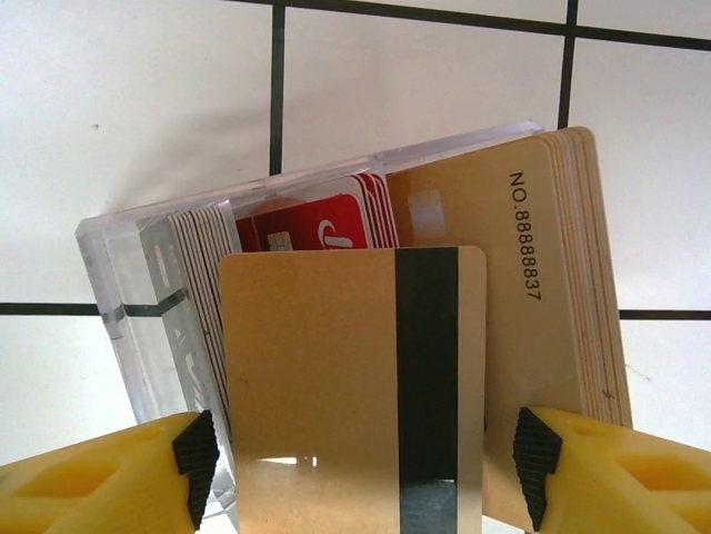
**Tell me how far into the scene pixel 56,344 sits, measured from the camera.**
About 5.5 inches

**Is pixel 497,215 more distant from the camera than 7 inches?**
No

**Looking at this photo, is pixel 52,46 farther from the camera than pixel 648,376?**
No

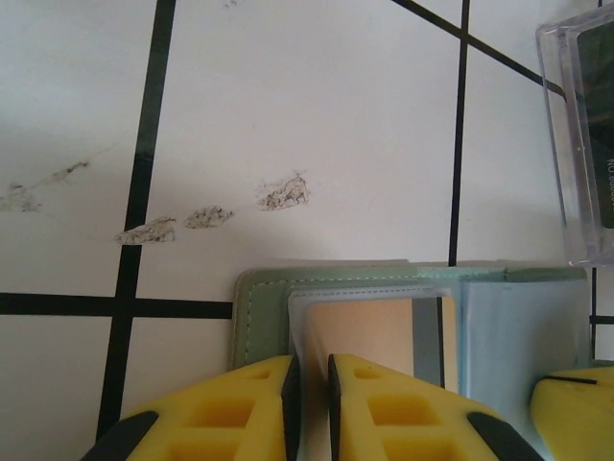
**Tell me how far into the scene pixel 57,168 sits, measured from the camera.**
About 2.9 inches

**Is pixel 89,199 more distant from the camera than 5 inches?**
No

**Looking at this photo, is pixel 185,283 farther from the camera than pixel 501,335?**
No

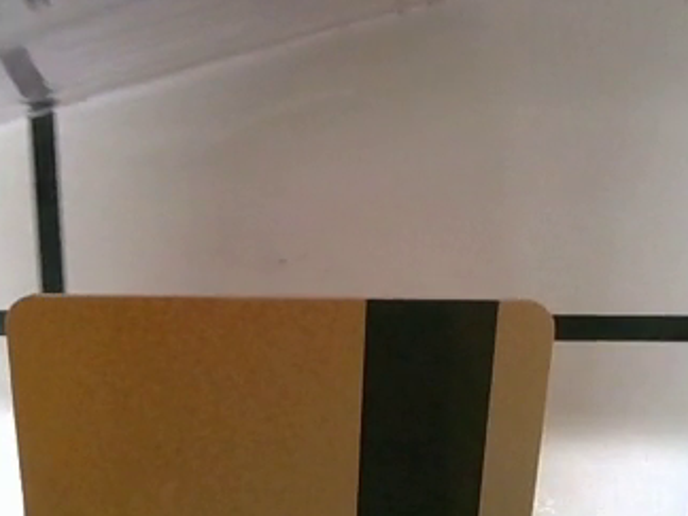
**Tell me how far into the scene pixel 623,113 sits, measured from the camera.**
About 4.8 inches

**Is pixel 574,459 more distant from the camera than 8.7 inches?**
No

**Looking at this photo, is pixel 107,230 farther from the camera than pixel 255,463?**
Yes

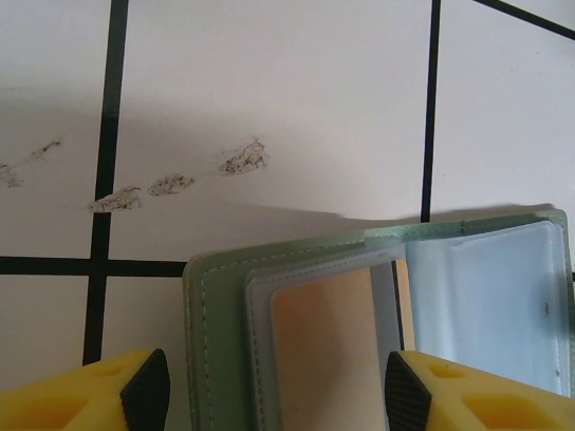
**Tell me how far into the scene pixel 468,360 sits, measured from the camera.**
About 5.5 inches

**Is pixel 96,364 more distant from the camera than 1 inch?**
Yes

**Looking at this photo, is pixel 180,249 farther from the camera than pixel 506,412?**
Yes

